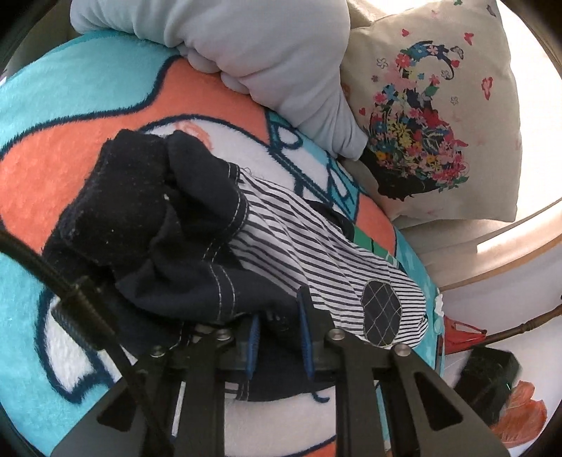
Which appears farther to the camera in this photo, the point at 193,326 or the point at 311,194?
the point at 311,194

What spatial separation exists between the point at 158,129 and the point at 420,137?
25.4 cm

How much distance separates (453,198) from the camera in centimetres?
23.4

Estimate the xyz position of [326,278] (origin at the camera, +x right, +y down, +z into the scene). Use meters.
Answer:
(0.039, 0.036, 0.179)

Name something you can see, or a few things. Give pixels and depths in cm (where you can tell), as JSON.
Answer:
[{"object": "bundled pale grey cloth", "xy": [263, 53], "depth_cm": 13.5}, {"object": "black-and-white striped leg", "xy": [316, 257], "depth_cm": 17.4}, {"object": "pants", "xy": [169, 211], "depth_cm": 8.6}, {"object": "wooden rail", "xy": [509, 253]}]

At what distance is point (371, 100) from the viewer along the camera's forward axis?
0.621 feet

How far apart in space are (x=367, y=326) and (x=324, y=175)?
17.9 cm

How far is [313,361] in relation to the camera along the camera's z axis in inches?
2.71

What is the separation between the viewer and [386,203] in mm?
315

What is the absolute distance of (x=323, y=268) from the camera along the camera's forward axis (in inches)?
7.00

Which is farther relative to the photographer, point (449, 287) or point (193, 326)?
point (449, 287)

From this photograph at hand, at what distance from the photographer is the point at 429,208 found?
27.8 cm

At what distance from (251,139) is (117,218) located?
14.9cm

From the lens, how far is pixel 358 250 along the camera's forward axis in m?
0.218

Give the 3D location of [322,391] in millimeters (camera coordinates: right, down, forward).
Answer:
(35, 129, 143)

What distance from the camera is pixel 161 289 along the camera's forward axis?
7.9 cm

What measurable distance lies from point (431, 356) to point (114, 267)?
629 mm
